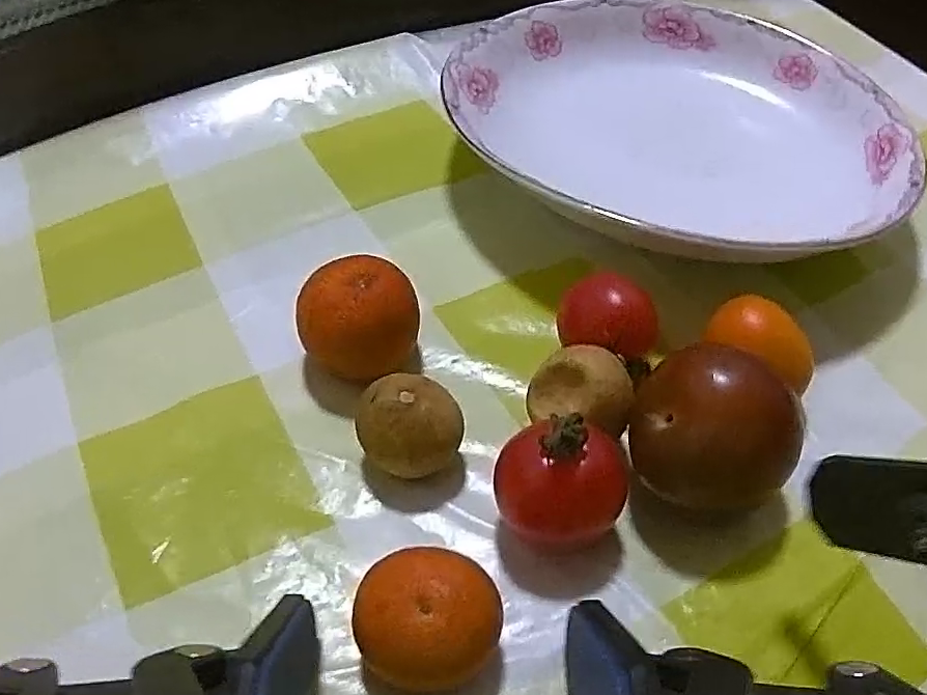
**Determine whether the red tomato near (558, 480) is narrower than 3 inches. Answer yes or no.**
yes

**Give me the width of the orange near (425, 611), please.**
1.2 inches

**How much distance separates the camera from the plate near (668, 123)?**
11.2 inches

**Which is closer to the camera if you compare the tangerine near (754, 326) and the orange near (425, 611)?**
the orange

